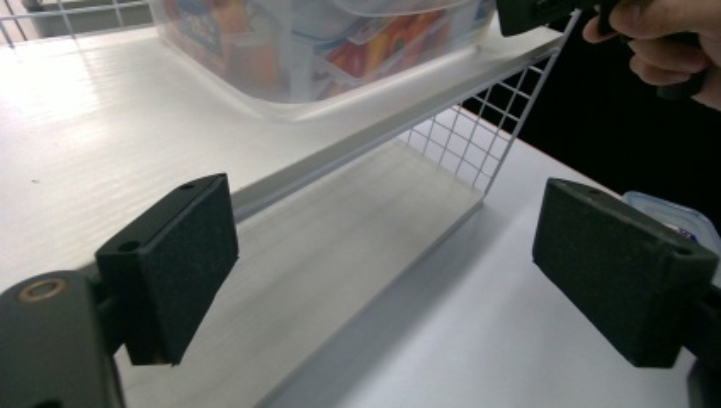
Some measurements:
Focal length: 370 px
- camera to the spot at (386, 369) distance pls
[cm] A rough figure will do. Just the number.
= 29
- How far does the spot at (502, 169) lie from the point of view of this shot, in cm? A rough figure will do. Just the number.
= 51
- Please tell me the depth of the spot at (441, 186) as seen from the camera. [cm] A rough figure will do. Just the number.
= 44
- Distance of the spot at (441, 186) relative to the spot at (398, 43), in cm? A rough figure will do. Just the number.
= 28
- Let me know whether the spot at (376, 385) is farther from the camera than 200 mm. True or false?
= true
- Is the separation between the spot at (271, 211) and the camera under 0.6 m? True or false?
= true
